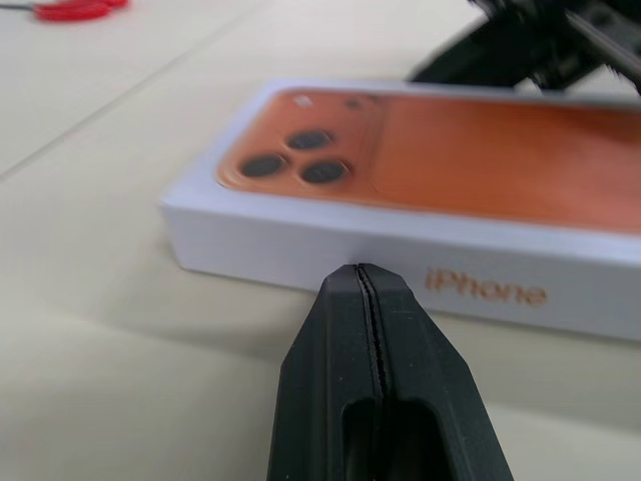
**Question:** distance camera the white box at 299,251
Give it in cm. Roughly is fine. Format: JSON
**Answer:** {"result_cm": 11}

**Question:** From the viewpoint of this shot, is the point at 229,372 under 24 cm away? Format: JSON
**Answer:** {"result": true}

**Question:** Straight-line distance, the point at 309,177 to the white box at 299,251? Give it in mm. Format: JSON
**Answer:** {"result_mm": 22}

